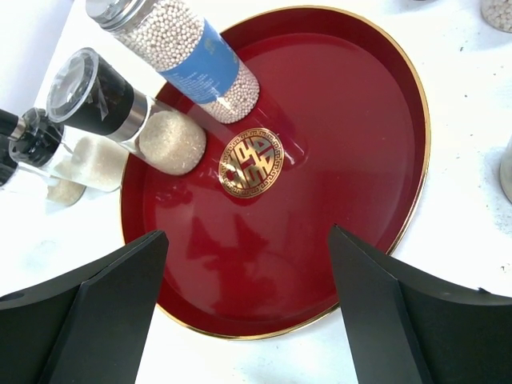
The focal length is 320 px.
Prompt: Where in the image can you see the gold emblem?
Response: <252, 160>

